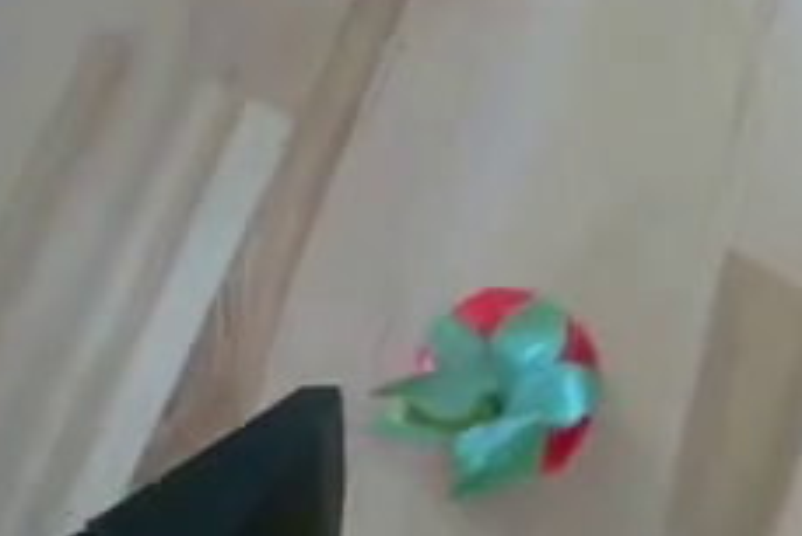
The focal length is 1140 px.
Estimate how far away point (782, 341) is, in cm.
24.4
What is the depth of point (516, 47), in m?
0.242
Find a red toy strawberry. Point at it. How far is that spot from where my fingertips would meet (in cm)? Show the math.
Where the fingertips would meet: at (580, 453), depth ≈ 11.0 cm
Red toy strawberry: at (495, 397), depth ≈ 18.4 cm
Ahead = object depth - fingertip depth = 18.4 - 11.0 = 7.4 cm
Right of the fingertips ≈ -0.7 cm
Down from the fingertips ≈ 0.4 cm
Total distance = √(ahead² + right² + down²) = √(7.4² + (-0.7)² + 0.4²) = 7.4 cm
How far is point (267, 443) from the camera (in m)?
0.090
